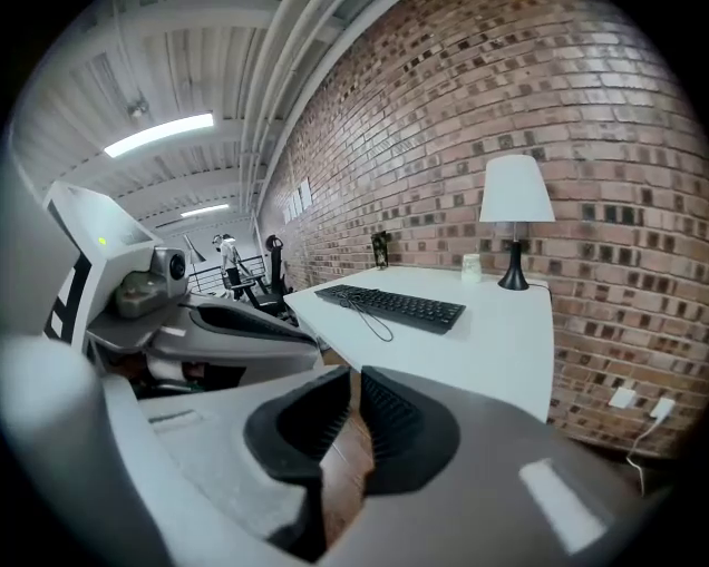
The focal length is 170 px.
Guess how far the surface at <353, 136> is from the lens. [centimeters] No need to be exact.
Roughly 86 centimeters
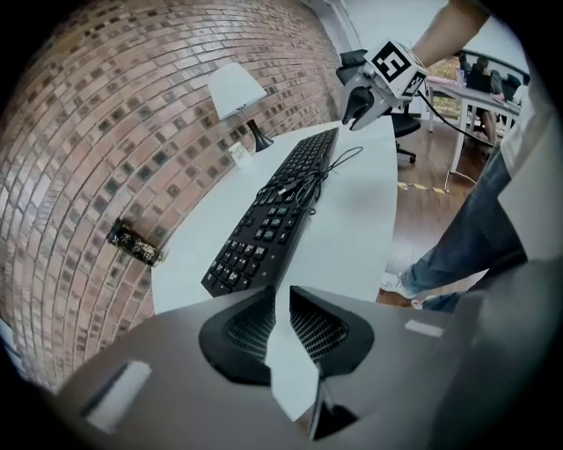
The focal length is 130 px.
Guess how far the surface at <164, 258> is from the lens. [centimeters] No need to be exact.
Roughly 35 centimeters
